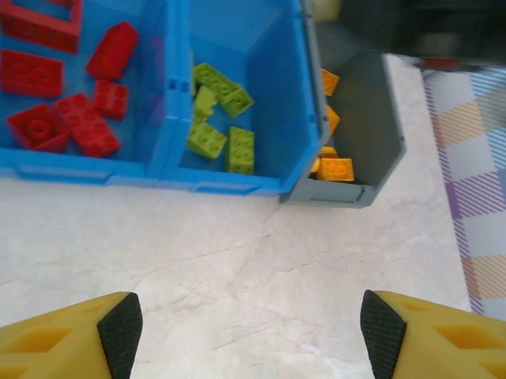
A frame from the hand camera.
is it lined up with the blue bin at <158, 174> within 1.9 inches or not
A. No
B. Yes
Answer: A. No
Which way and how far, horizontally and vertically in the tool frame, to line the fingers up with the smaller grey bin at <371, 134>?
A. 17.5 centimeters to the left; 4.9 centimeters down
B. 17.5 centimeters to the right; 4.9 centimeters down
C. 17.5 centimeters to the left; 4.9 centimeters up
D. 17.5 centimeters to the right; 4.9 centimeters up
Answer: B. 17.5 centimeters to the right; 4.9 centimeters down
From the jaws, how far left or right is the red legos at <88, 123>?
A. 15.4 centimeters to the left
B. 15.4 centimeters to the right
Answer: A. 15.4 centimeters to the left
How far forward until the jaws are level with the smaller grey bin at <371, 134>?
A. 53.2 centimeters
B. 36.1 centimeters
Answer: B. 36.1 centimeters
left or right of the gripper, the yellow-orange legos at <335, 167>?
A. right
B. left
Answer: A. right
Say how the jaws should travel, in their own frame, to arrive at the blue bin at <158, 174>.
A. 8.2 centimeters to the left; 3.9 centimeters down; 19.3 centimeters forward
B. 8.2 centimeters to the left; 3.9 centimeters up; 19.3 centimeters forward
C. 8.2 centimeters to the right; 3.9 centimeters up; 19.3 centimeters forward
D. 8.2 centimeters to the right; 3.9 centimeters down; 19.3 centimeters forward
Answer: A. 8.2 centimeters to the left; 3.9 centimeters down; 19.3 centimeters forward
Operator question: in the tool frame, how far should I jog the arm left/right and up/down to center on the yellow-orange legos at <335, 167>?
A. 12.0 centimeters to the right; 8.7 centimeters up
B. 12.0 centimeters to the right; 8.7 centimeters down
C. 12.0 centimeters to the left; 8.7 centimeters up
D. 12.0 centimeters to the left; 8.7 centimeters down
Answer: B. 12.0 centimeters to the right; 8.7 centimeters down
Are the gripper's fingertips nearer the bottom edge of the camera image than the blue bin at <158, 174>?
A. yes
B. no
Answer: A. yes
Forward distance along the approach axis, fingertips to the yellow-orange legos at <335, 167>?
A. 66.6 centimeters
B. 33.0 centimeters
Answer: B. 33.0 centimeters
